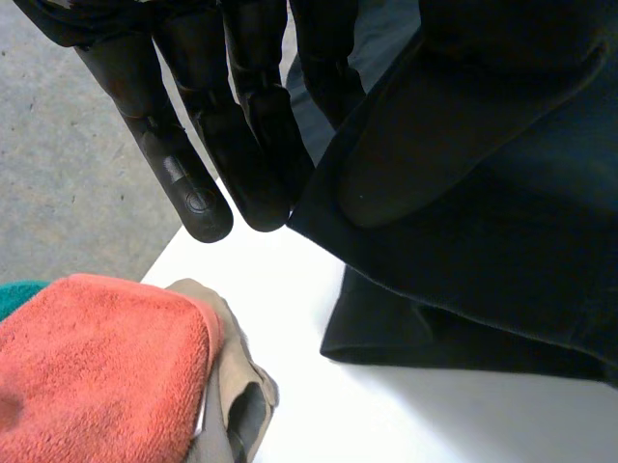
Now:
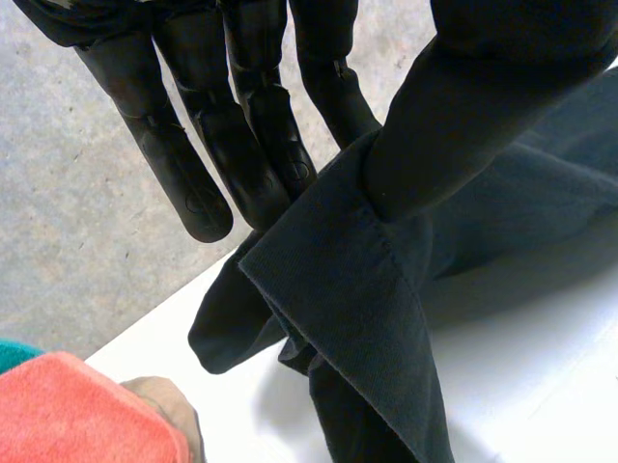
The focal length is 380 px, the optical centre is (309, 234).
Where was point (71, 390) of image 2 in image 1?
[90, 300]
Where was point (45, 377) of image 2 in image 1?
[62, 297]
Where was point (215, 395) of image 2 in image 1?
[238, 279]
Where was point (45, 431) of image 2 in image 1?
[75, 337]
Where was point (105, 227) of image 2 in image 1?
[90, 173]
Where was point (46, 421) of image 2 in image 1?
[74, 330]
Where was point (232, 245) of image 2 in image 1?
hidden
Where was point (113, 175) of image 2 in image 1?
[77, 116]
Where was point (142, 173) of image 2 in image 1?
[106, 107]
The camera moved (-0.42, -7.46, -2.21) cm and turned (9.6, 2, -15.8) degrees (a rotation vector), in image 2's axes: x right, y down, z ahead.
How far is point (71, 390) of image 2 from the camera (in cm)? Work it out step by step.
Match in image 1: (90, 300)
Lens distortion: small
Without the rotation = (90, 300) rotated by (-9.6, -2, 15.8) degrees = (46, 301)
Shift in y = 301 - 390 = -89 px
Pixels from centre = 301 - 234 = 67 px
Depth = (focal length * move down - pixels from centre * move ahead) / shift = (380 * (-7.46) - 67 * (-2.21)) / (-89) = (-2834.8 - (-148.07)) / (-89) = -2686.73 / (-89) = 30.2 cm
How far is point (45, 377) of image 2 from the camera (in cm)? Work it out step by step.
Match in image 1: (62, 297)
Lens distortion: small
Without the rotation = (62, 297) rotated by (-9.6, -2, 15.8) degrees = (18, 290)
Shift in y = 290 - 377 = -87 px
Pixels from centre = 290 - 234 = 56 px
Depth = (focal length * move down - pixels from centre * move ahead) / shift = (380 * (-7.46) - 56 * (-2.21)) / (-87) = (-2834.8 - (-123.76)) / (-87) = -2711.04 / (-87) = 31.2 cm
